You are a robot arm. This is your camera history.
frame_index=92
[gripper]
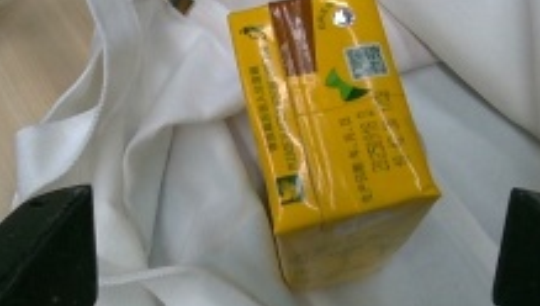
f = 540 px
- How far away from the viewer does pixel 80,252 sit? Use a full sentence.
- The distance from the camera to pixel 80,252 is 8.5 centimetres.
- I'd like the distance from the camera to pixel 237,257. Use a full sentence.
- The range from the camera to pixel 237,257 is 20.9 centimetres.
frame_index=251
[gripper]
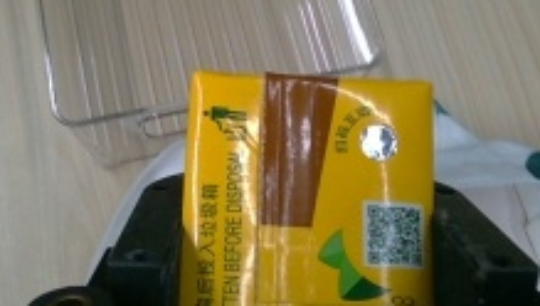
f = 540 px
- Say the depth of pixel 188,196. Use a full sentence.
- As far as I can tell, pixel 188,196 is 7.4 centimetres from the camera.
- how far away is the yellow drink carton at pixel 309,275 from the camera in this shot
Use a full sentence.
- The distance between the lens and the yellow drink carton at pixel 309,275 is 7.1 centimetres.
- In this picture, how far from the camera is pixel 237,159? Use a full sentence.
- The range from the camera to pixel 237,159 is 7.5 centimetres.
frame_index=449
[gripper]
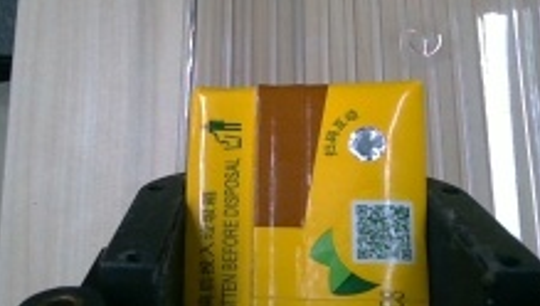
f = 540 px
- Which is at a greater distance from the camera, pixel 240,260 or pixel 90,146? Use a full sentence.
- Checking pixel 240,260 against pixel 90,146, the farther from the camera turns out to be pixel 90,146.
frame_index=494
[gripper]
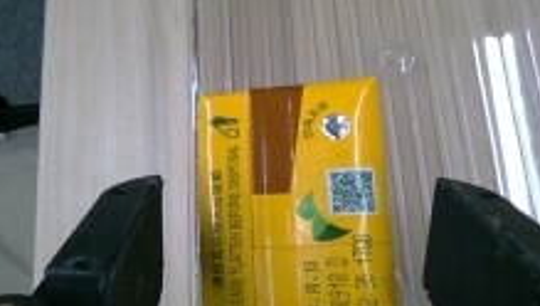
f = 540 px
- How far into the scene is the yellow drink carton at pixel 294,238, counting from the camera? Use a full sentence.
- Along the camera's viewing axis, the yellow drink carton at pixel 294,238 is 10.7 centimetres out.
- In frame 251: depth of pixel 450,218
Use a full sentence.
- From where the picture was taken, pixel 450,218 is about 7.4 centimetres away.
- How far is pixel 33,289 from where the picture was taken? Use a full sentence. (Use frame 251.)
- Pixel 33,289 lies at roughly 28.2 centimetres from the camera.
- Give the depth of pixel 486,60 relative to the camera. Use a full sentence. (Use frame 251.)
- The camera sees pixel 486,60 at a depth of 34.7 centimetres.
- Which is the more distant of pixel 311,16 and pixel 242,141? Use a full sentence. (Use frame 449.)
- Of pixel 311,16 and pixel 242,141, the more remote from the camera is pixel 311,16.
